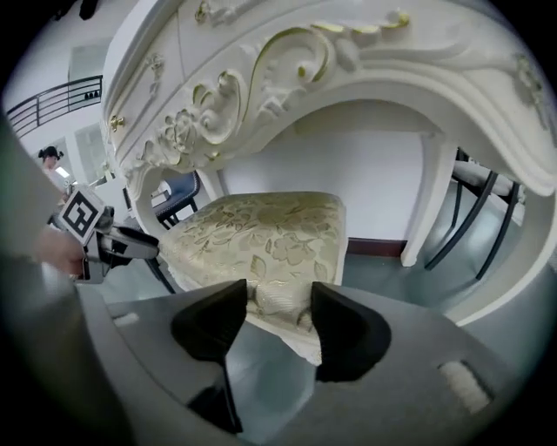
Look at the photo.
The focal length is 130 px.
### Measure pixel (358, 143) to pixel (189, 158), straight line. (in inches) Digits only.
18.6

### how far behind pixel (358, 143), depth-wise, is pixel (385, 255) (inches)? Digits only.
6.5

### Tell me how far into the scene pixel (336, 131) sits, measured from the camera. (in inches) Digits only.
14.4

### Which object, pixel (392, 179) or pixel (189, 158), has more distance to the camera?
pixel (392, 179)

### How far away does pixel (379, 278) sit from the point where this was shot (inches)? Digits only.
18.2

### distance pixel (379, 278) and pixel (392, 179)
(in inches) Digits only.
15.9

### Tell me the distance from the viewpoint to pixel (229, 189). (in inches) Digits only.
27.0

